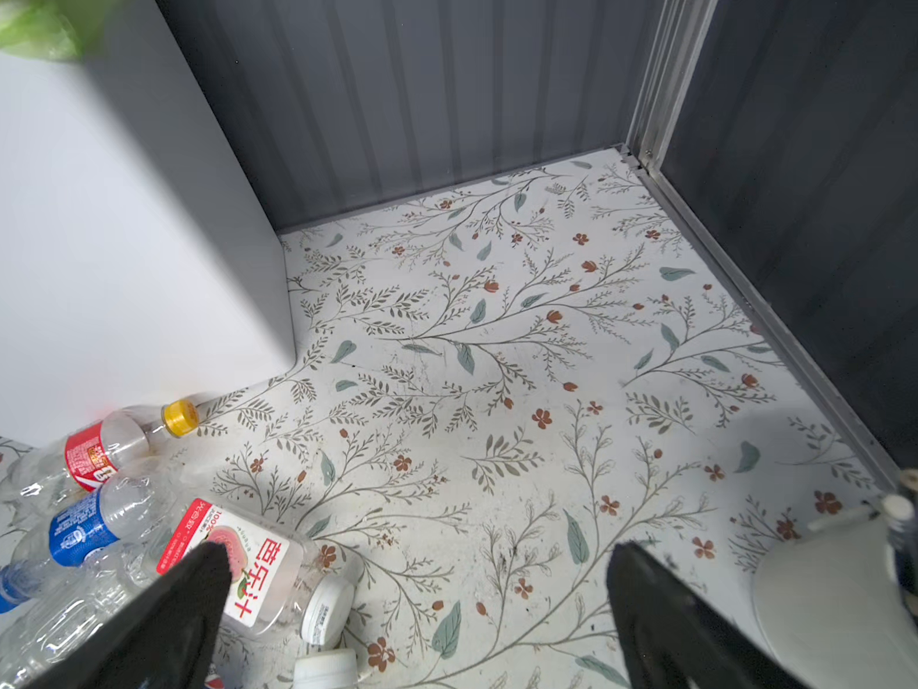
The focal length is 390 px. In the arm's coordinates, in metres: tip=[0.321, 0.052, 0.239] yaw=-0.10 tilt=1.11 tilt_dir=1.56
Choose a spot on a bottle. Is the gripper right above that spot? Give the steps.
Bottle: pixel (61, 471)
Going straight down, the gripper lands at: (469, 621)
Error right in the image ≈ -0.335 m
Error up in the image ≈ 0.100 m
Image right, in the arm's axes = (cos(yaw), sin(yaw)) = (cos(-0.10), sin(-0.10)) = (0.995, -0.100)
Image up, in the arm's axes = (-sin(yaw), cos(yaw)) = (0.100, 0.995)
Move = error right * image right + error up * image up = -0.335 * (0.995, -0.100) + 0.100 * (0.100, 0.995) = (-0.323, 0.133) m
New position = tip + move = (0.321, 0.052) + (-0.323, 0.133) = (-0.002, 0.185) m
Length of the move = sqrt((-0.323)^2 + 0.133^2) = 0.349 m
Lined up (within 0.02 m)? 0.349 >= 0.02, so no
